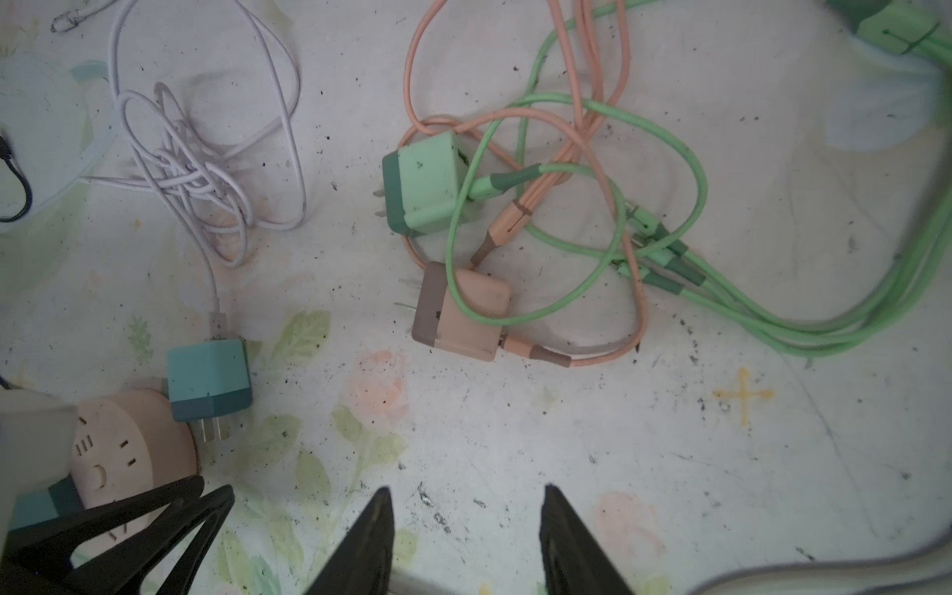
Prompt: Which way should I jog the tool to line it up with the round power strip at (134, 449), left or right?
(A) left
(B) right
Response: (A) left

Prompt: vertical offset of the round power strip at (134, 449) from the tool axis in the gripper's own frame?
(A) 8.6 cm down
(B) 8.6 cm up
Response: (A) 8.6 cm down

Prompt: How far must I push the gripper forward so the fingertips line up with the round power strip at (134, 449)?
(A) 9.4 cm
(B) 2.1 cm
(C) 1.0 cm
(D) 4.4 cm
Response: (A) 9.4 cm

